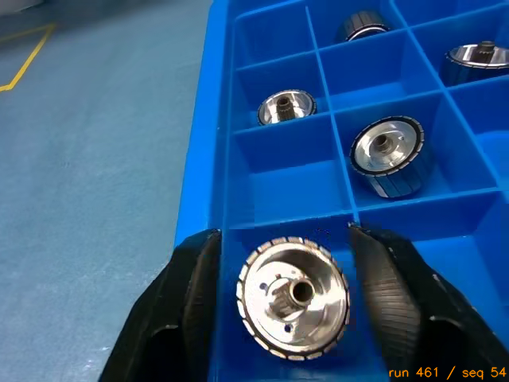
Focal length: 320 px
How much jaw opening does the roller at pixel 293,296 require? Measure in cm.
~3.8 cm.
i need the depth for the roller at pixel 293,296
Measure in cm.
~10.5 cm.
